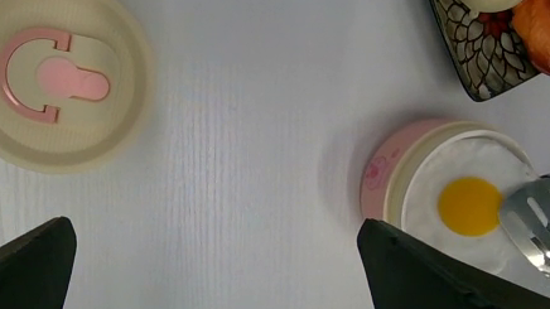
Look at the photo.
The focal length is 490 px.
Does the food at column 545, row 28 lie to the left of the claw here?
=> Nope.
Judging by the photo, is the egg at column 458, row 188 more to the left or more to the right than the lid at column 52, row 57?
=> Right.
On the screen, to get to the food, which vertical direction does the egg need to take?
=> Up.
